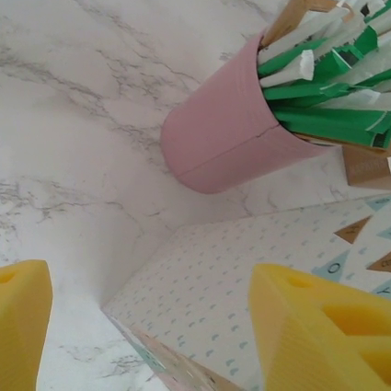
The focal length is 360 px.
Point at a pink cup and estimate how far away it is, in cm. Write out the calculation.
Pixel: (224, 142)
Endpoints: (205, 81), (256, 176)
Size in the image = sqrt((256 - 205)**2 + (176 - 81)**2) = 108 px
Real size ~ 9.2 cm
Depth = focal length * real size / size in the image = 360 * 9.2 / 108 = 30.7 cm
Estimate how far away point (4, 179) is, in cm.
31.0
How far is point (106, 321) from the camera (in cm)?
31.2
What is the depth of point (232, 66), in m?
0.269
